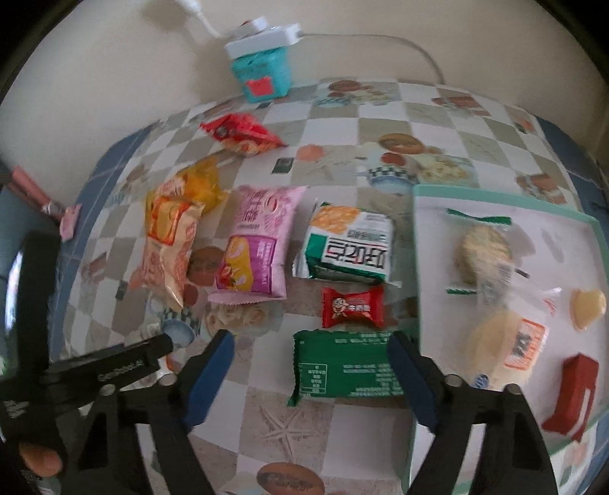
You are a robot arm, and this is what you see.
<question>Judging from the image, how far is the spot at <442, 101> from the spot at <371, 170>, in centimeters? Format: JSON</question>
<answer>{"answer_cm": 21.5}</answer>
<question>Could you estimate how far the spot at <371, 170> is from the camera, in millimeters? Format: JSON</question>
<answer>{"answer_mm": 209}</answer>
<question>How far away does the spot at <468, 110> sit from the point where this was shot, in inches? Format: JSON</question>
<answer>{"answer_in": 9.1}</answer>
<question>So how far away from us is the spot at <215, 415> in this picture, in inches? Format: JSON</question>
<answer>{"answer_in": 5.9}</answer>
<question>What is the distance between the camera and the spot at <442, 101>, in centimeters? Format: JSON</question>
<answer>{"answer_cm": 24.3}</answer>
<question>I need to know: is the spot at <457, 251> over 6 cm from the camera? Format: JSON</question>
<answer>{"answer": true}</answer>
